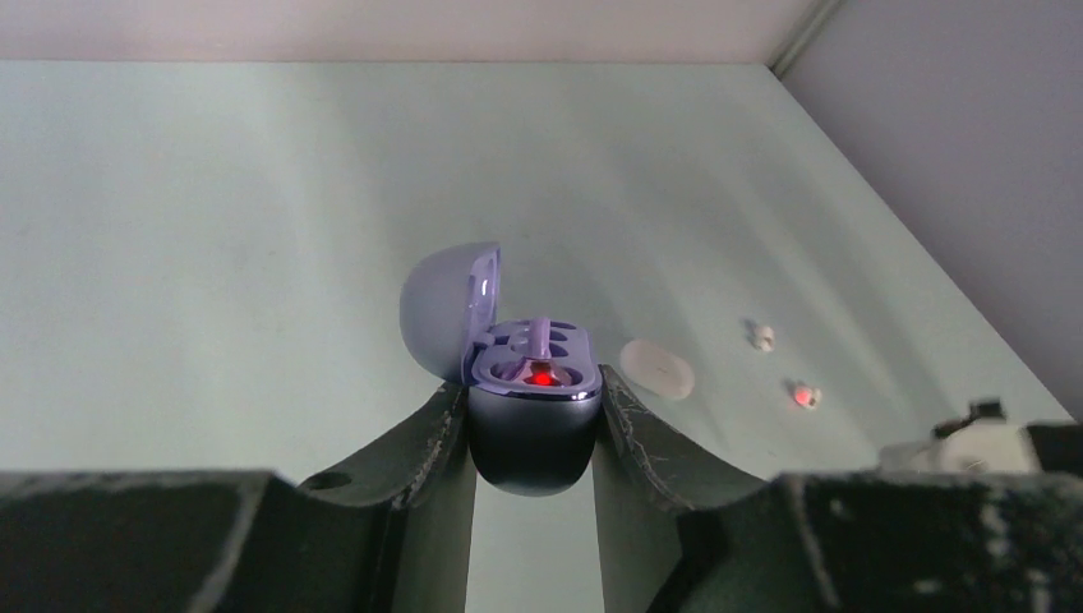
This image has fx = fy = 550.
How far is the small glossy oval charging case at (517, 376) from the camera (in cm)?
11.4
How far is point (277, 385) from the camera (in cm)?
37.0
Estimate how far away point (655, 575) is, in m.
0.069
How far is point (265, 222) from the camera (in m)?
0.431
